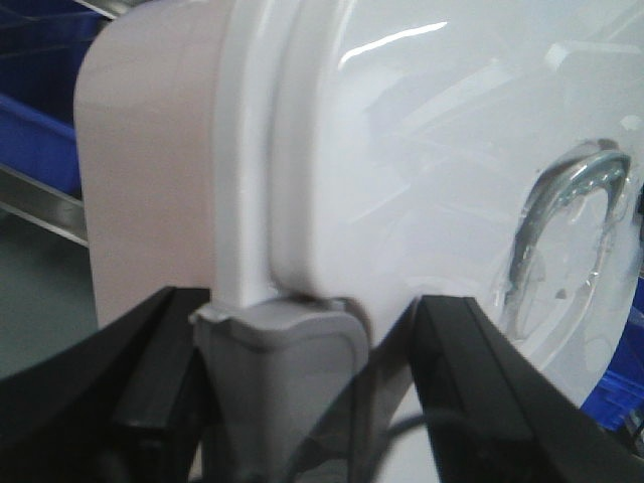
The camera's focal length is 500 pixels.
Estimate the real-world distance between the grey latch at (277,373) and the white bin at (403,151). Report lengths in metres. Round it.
about 0.05m

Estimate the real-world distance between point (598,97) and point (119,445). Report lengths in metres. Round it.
about 0.16m

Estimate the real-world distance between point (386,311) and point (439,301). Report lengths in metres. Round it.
about 0.01m

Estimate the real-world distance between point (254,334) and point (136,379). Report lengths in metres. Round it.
about 0.02m

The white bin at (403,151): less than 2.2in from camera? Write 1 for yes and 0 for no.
0

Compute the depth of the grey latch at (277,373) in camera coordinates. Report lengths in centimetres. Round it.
about 8cm

